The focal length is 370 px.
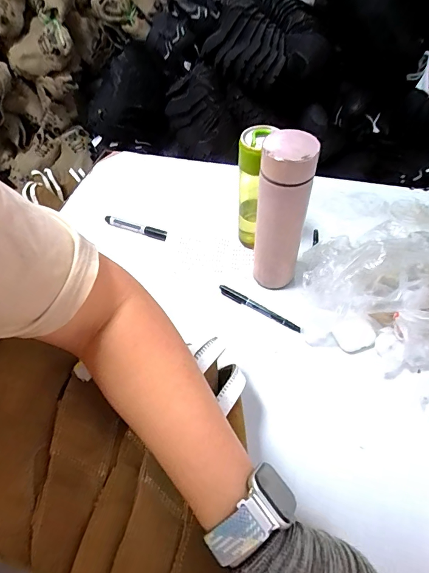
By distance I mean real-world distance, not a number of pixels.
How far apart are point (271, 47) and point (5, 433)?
5.009 ft

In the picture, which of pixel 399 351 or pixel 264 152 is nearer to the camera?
pixel 264 152

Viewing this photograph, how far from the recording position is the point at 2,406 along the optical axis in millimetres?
306

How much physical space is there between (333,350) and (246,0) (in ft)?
5.572

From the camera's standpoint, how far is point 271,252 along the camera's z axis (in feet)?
1.618

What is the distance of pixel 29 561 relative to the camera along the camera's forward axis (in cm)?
28.3

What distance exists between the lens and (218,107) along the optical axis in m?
1.537

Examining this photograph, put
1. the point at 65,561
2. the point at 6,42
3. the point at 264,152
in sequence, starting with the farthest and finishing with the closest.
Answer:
1. the point at 6,42
2. the point at 264,152
3. the point at 65,561

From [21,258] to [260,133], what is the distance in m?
0.394

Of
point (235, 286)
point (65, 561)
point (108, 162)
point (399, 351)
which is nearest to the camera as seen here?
point (65, 561)

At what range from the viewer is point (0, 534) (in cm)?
28.1

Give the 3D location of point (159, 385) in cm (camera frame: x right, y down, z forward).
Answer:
(-4.1, 7.4, 27.2)

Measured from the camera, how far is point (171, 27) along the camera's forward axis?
1598mm

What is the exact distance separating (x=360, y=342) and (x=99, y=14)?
2.048 meters

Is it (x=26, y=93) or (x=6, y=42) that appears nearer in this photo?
(x=6, y=42)

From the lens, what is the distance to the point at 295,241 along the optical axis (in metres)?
0.465

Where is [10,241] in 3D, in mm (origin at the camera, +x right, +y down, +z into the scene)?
(-120, -26, 214)

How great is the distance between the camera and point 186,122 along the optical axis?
5.195 feet

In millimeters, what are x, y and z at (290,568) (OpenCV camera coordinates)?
(49, 181, 235)

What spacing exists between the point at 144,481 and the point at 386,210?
0.633 meters

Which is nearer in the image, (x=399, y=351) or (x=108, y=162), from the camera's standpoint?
(x=399, y=351)

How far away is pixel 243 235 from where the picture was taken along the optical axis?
2.039ft

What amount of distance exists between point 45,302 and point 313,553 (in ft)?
0.811
